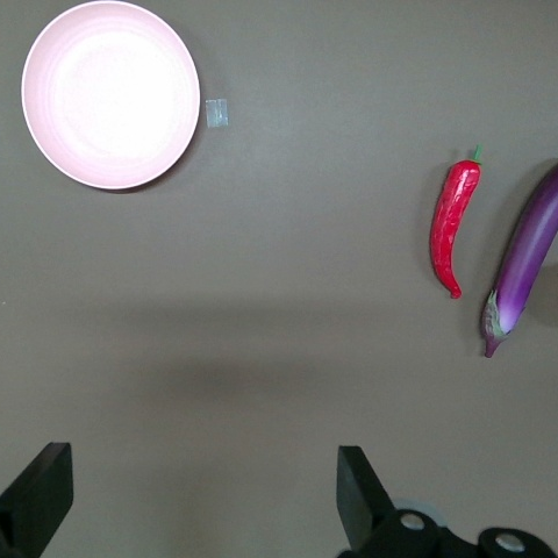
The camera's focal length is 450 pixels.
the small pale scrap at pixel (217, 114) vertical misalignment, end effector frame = 22 cm up
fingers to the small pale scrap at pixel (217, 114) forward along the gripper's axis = 37 cm
